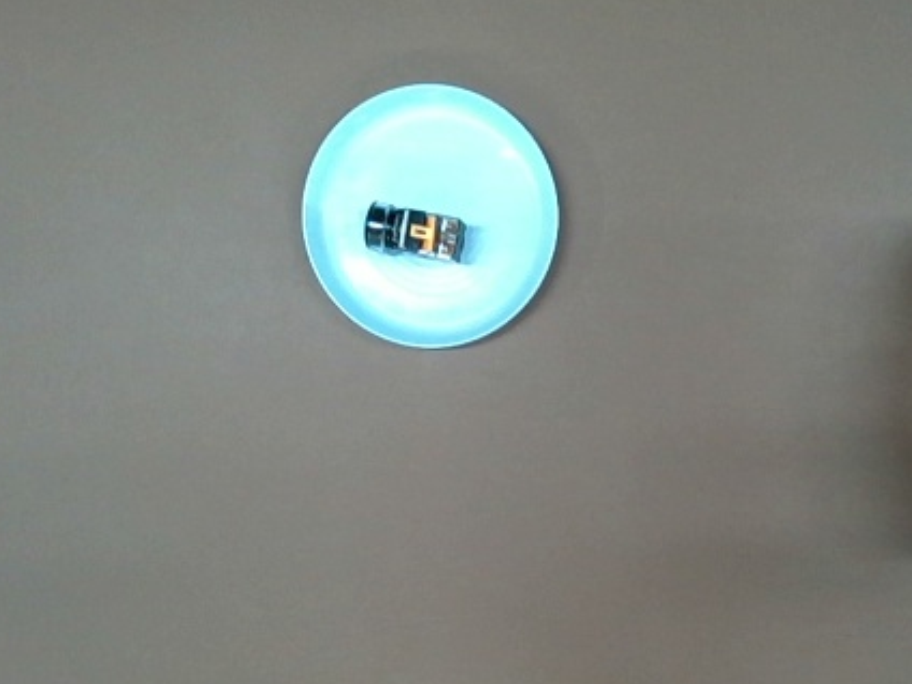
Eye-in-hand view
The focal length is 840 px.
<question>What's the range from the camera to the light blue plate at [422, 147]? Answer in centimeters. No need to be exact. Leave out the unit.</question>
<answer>60</answer>
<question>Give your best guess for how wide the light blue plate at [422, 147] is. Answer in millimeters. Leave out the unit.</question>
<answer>185</answer>
